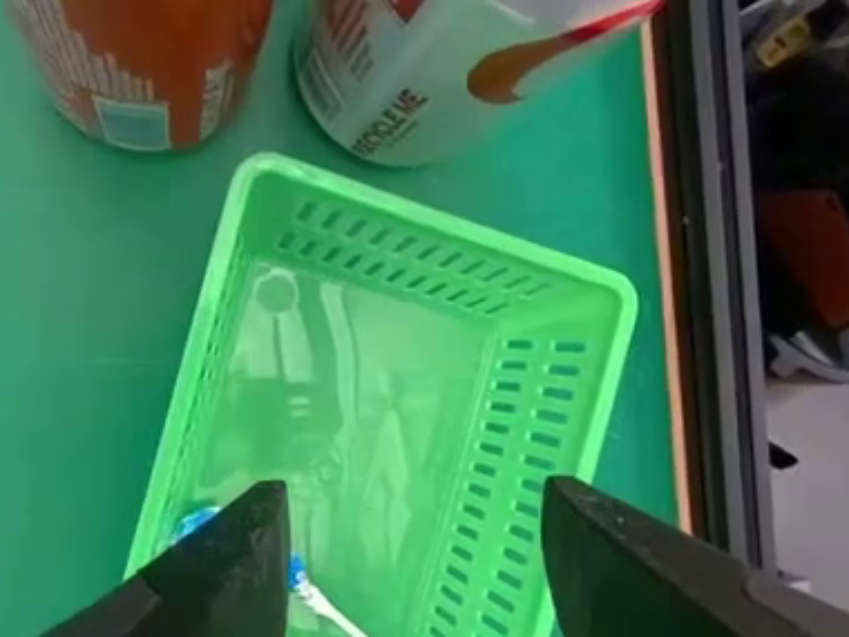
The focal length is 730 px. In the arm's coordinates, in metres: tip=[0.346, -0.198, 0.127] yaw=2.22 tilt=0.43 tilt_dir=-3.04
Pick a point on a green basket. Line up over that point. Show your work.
Green basket: at (398, 376)
Where the gripper would land: (281, 459)
Offset right in the image ≈ 0.039 m
Offset up in the image ≈ 0.027 m
Image right, in the arm's axes = (cos(yaw), sin(yaw)) = (cos(2.22), sin(2.22)) = (-0.605, 0.797)
Image up, in the arm's axes = (-sin(yaw), cos(yaw)) = (-0.797, -0.605)
Move = offset right × image right + offset up × image up = 0.039 × (-0.605, 0.797) + 0.027 × (-0.797, -0.605) = (-0.045, 0.015) m
Target = tip + move = (0.346, -0.198) + (-0.045, 0.015) = (0.301, -0.183) m
Length of the move = √((-0.045)² + 0.015²) = 0.047 m
Lined up before the move (within 0.02 m)? 0.047 ≥ 0.02, so no
